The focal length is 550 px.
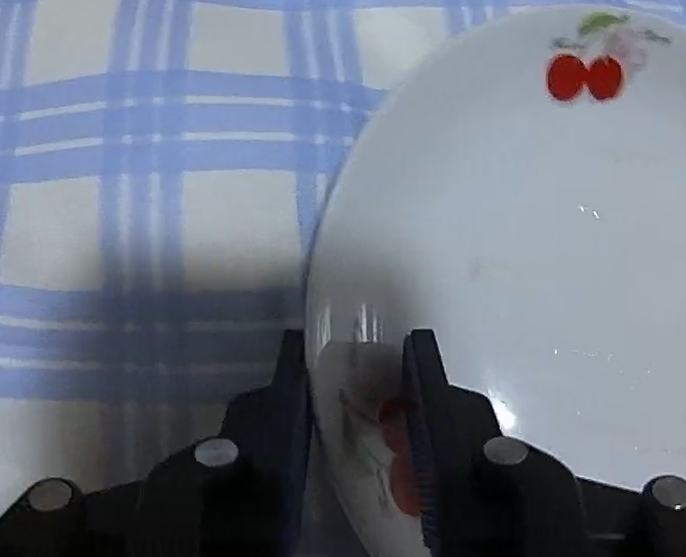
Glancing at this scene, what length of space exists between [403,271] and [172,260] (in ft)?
0.18

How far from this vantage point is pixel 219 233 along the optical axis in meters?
0.13

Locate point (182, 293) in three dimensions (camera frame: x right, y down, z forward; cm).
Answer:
(-3.7, 0.4, 12.3)

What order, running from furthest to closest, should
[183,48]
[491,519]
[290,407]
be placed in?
[183,48], [290,407], [491,519]

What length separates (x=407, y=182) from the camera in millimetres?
128

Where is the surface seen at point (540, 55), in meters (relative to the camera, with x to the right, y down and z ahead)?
(0.056, -0.062, 0.140)

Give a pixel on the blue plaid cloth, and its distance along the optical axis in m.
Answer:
(152, 90), 0.133 m

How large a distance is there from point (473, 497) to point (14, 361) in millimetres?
102

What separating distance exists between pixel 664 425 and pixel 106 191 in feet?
0.53

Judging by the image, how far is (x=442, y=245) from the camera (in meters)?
0.13

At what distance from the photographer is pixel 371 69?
0.479 feet

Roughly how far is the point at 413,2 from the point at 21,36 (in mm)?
120

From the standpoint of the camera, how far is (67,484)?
7.1 cm

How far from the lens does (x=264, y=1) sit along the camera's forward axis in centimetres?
14.6

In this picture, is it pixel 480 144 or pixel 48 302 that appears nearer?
pixel 48 302

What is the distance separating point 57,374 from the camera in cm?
11.3

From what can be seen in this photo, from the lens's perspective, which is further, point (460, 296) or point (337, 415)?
point (460, 296)

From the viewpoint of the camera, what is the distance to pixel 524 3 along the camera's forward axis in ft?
0.51
